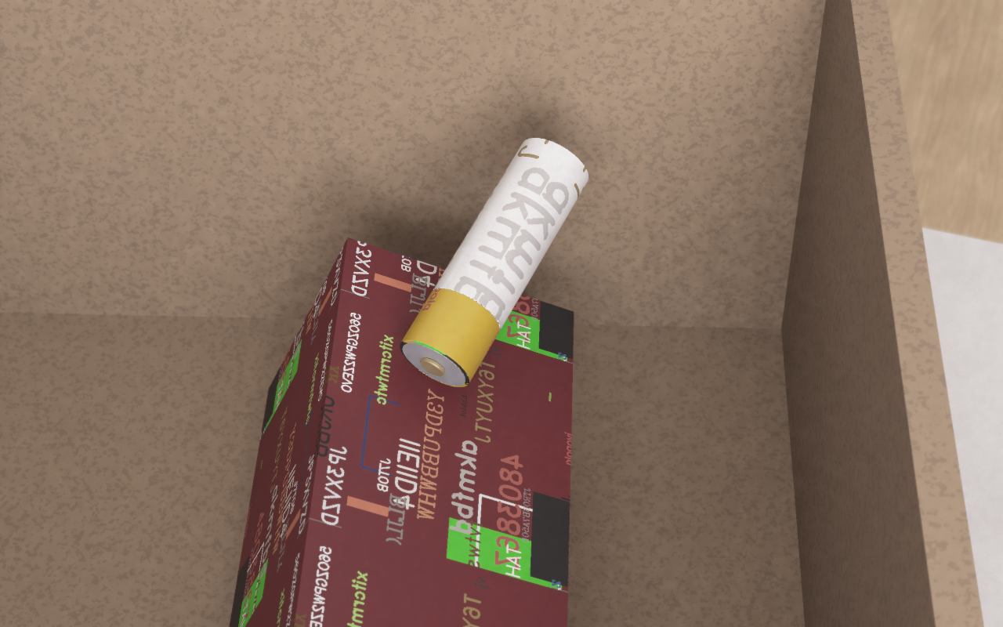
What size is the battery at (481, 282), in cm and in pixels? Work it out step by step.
Actual size ≈ 7.3 cm
Edges: (427, 374), (564, 147)
Apparent size = √((564 − 427)² + (374 − 147)²) = 265 px
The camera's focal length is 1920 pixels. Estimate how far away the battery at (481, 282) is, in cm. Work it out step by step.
Distance from the camera = focal length × actual size / apparent size = 1920 × 7.3 / 265 = 52.9 cm
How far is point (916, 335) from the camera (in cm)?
40.8
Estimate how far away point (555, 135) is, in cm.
58.0
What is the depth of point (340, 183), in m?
0.598
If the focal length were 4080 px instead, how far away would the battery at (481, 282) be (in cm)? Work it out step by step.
Distance from the camera = focal length × actual size / apparent size = 4080 × 7.3 / 265 = 112.4 cm
